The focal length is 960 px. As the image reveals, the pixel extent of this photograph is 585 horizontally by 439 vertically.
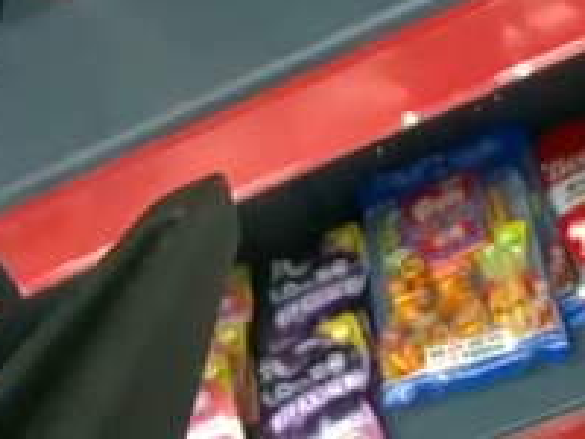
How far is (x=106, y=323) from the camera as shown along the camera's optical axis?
0.351 ft

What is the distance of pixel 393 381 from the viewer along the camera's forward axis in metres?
0.80

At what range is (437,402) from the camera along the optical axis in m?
0.79

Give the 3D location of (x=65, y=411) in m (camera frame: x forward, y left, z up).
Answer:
(0.096, 0.020, -0.018)

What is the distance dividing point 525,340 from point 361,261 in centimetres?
20.0

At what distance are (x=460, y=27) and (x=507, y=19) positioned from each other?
0.067ft

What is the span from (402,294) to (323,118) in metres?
0.42

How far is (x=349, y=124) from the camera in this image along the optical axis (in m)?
0.44

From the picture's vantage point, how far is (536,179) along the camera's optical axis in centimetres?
84.4

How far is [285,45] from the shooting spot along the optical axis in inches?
18.11

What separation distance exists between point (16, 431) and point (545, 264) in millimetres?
733

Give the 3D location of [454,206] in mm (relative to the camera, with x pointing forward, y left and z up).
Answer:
(854, -143, 11)

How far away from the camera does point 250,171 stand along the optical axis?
18.06 inches

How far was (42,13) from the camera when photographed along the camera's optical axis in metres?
0.60

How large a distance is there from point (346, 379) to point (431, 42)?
47.5 cm

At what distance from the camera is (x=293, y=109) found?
44.4 centimetres

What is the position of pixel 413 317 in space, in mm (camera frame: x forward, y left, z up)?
(819, -102, -84)

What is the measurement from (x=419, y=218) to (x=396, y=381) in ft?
0.50
